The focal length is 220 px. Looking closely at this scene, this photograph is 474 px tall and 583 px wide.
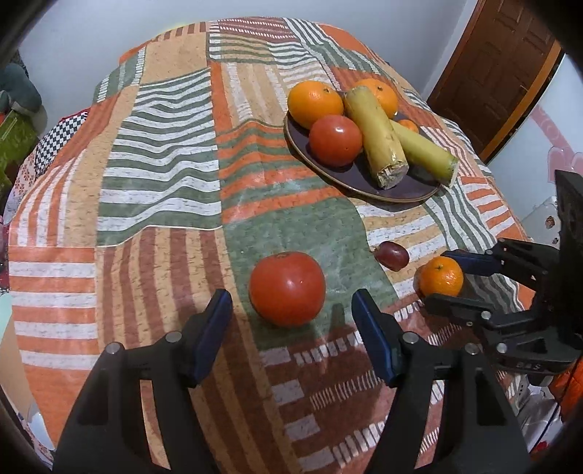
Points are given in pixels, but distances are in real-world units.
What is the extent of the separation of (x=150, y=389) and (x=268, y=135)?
9.39 inches

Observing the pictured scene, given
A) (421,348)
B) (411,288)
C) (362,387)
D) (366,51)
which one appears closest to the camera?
(421,348)

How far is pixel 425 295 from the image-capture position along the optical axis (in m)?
0.15

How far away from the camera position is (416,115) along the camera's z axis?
0.963 ft

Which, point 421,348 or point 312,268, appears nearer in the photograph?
point 421,348

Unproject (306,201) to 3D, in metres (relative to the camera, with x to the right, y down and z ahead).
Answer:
(0.012, -0.027, 0.183)

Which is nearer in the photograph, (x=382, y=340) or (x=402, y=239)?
(x=382, y=340)

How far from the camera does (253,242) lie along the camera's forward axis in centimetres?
16.4

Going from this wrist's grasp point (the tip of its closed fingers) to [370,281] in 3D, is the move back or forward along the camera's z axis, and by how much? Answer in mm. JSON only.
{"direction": "forward", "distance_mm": 26}

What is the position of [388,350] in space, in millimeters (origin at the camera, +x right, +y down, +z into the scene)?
(35, 42, 69)

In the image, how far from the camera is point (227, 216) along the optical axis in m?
0.17

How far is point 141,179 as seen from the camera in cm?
16.6

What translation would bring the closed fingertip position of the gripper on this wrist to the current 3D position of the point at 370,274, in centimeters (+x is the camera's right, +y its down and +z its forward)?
(5.8, -0.5, 2.8)

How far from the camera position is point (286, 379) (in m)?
0.11

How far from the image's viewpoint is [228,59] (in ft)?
0.91

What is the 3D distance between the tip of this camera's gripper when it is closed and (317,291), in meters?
0.02

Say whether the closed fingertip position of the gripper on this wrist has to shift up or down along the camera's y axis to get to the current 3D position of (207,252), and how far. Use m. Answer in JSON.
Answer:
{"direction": "up", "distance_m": 0.022}

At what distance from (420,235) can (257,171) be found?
0.16 meters

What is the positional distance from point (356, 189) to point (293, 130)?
0.09m

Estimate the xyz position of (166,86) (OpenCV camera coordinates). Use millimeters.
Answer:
(-193, -228, 247)

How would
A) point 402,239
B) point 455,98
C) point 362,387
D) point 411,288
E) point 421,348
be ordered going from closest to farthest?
1. point 421,348
2. point 362,387
3. point 411,288
4. point 402,239
5. point 455,98

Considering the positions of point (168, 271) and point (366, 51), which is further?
point (366, 51)

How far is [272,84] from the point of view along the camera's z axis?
284mm

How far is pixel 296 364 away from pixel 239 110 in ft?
0.83

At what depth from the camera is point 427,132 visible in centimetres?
27.5

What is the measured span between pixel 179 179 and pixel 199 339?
0.498ft

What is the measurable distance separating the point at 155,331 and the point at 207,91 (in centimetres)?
29.6
